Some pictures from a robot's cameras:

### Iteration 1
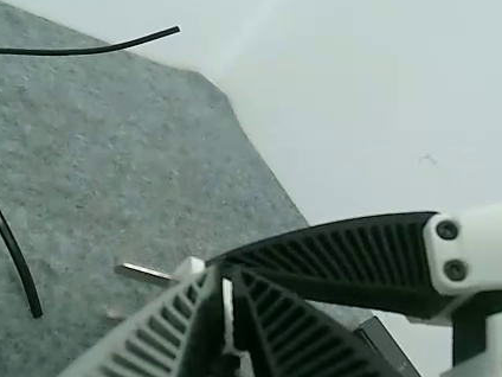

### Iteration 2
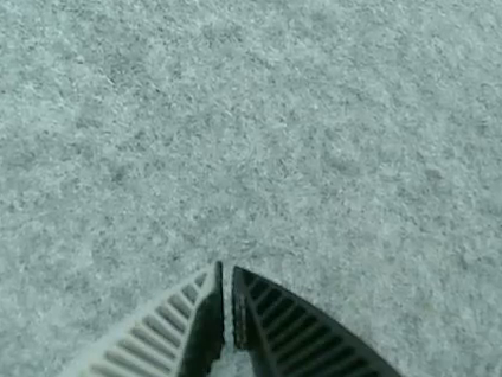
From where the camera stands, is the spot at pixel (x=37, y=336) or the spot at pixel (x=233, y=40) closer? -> The spot at pixel (x=37, y=336)
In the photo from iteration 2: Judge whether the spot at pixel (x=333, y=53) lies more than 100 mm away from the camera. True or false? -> True
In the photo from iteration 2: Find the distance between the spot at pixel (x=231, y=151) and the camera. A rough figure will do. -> 157 mm
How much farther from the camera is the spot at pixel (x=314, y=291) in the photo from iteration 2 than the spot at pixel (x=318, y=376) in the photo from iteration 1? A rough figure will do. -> 72 mm
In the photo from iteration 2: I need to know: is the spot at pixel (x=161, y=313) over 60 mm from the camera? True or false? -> True
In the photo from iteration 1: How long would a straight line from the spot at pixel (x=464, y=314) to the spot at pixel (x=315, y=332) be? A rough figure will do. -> 55 mm
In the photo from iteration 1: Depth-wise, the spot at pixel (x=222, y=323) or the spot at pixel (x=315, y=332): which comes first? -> The spot at pixel (x=315, y=332)
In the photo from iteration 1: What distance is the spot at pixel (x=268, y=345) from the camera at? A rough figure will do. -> 95 mm
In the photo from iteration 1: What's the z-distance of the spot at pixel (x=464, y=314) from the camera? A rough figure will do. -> 131 mm
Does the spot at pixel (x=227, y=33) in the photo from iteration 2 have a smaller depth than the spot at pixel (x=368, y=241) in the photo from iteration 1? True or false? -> False
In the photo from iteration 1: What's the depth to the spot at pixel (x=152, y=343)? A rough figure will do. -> 95 mm
